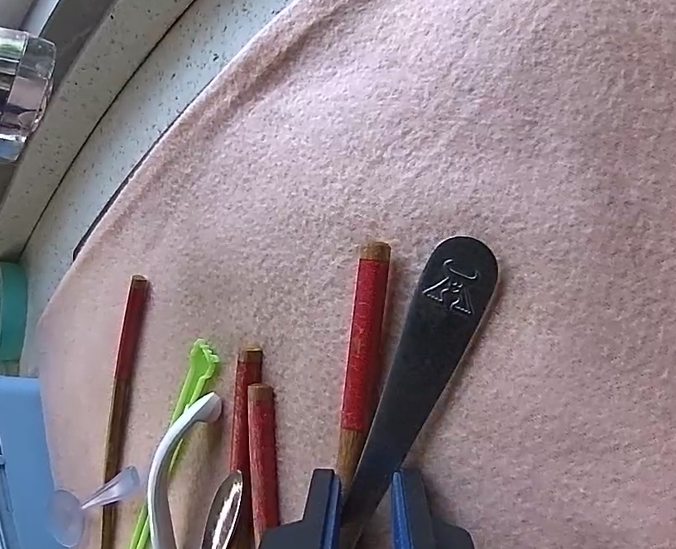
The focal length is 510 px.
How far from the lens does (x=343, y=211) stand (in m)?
0.141

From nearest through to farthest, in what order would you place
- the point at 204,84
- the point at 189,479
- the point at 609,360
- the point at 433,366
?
the point at 609,360 → the point at 433,366 → the point at 189,479 → the point at 204,84

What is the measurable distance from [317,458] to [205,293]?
0.077 metres

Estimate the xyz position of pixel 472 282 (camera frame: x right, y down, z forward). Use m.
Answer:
(0.030, 0.001, 0.110)

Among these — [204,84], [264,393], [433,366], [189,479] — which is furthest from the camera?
[204,84]

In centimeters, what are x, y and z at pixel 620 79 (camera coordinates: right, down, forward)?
(6.0, -4.5, 9.4)

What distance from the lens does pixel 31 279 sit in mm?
475

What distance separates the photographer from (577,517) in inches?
3.46

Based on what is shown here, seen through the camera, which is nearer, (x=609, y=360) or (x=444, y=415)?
(x=609, y=360)

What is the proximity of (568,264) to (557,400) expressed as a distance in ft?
0.094

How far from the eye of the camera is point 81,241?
0.376m

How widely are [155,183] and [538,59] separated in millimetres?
165

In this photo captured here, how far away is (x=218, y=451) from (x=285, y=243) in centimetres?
7.8

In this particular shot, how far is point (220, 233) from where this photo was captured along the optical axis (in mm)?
180

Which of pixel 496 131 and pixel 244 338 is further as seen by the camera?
pixel 244 338

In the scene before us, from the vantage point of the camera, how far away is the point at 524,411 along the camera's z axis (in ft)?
0.331

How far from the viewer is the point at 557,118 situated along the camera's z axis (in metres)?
0.104

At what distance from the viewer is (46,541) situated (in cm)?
27.6

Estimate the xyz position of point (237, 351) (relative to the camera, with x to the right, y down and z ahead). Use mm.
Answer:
(-34, 26, 169)

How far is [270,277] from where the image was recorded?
6.22 inches

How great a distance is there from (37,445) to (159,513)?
20.3 cm

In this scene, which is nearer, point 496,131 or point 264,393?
point 496,131

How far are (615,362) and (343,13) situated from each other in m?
0.128
